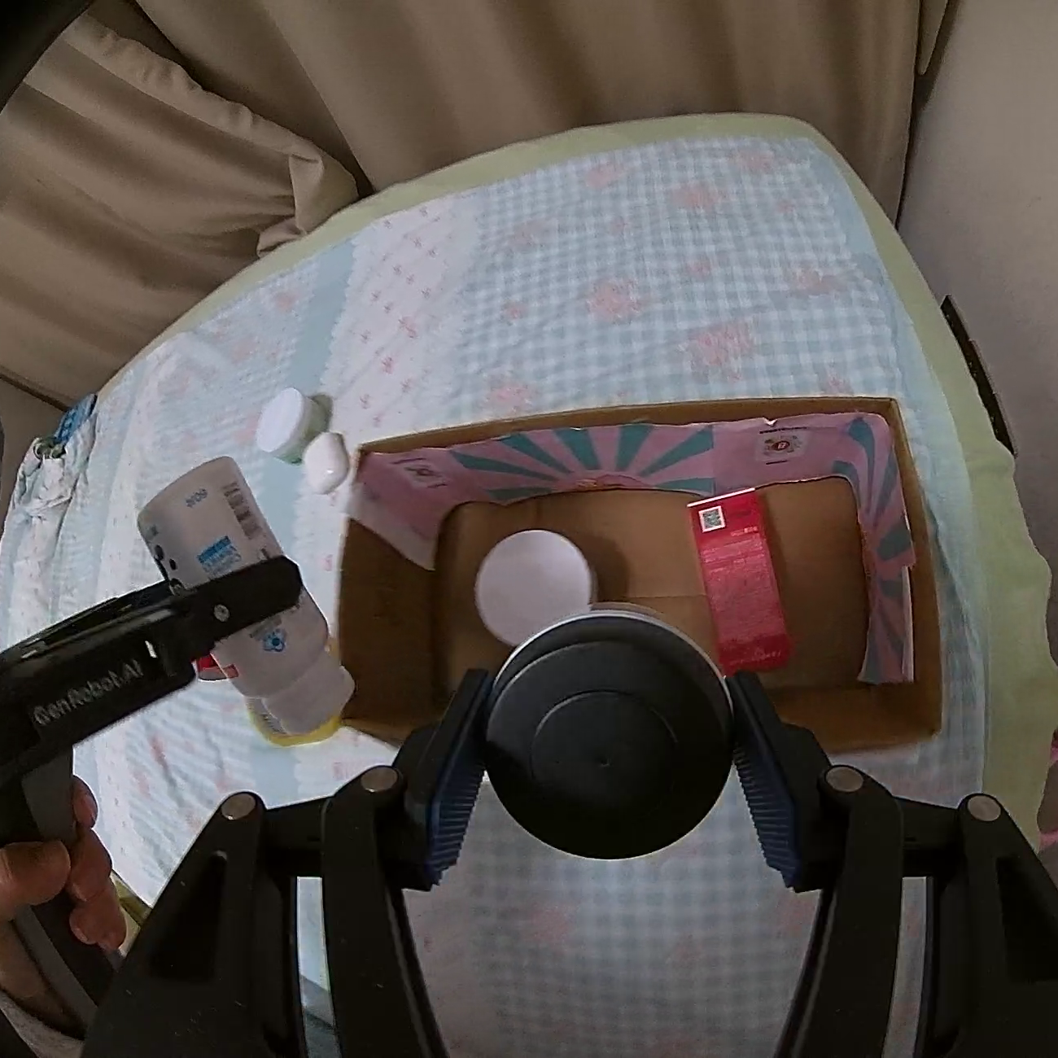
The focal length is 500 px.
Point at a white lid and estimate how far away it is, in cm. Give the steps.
Location: (535, 578)
Opposite edges: (478, 608), (582, 555)
Size in pixels = √((582 − 478)² + (608 − 555)²) = 117 px
Real size ≈ 6.7 cm
Distance = focal length × real size / size in pixels = 500 × 6.7 / 117 = 28.6 cm
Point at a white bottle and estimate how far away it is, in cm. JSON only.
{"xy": [201, 526], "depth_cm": 12.7}
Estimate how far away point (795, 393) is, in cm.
31.7
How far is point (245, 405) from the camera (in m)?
0.46
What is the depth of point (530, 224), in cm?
41.6
